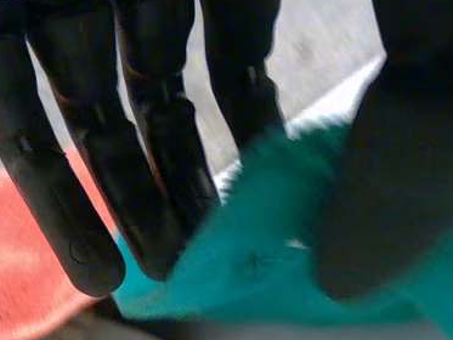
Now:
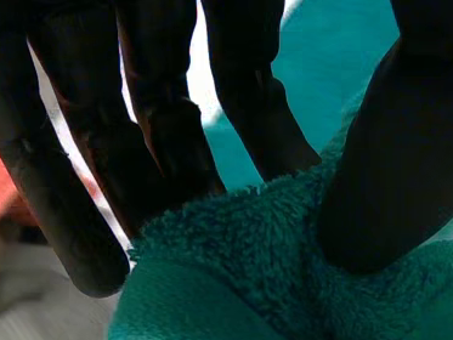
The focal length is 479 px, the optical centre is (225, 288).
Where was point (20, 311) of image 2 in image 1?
out of view
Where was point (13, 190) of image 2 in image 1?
hidden
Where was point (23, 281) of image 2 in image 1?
out of view
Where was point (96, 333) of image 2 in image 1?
out of view
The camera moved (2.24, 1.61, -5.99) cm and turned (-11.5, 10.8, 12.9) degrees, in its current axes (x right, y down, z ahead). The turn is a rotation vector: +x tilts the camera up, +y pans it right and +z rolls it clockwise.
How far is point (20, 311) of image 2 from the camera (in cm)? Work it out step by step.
In image 1: out of view, so can't triangulate
Estimated depth ≈ 30.8 cm
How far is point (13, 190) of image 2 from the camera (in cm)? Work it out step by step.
In image 1: hidden, so can't triangulate
Estimated depth ≈ 27.5 cm
